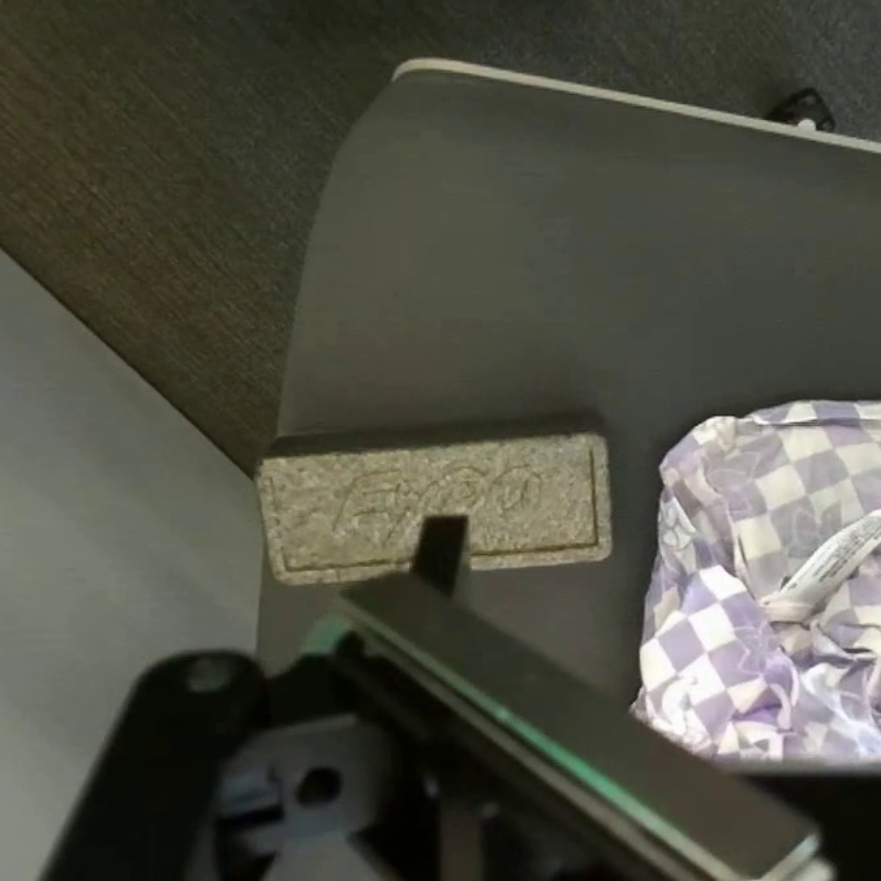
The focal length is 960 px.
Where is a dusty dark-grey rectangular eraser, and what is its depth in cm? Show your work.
Position in the image: (351, 488)
Edges: (262, 512), (608, 495)
Size in pixels = √((608 − 262)² + (512 − 495)²) = 346 px
Real size ≈ 12.6 cm
Depth = focal length × real size ÷ size in pixels = 960 × 12.6 ÷ 346 = 35.0 cm
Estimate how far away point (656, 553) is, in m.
0.381
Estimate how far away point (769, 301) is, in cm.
36.1
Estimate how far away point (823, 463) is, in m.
0.350
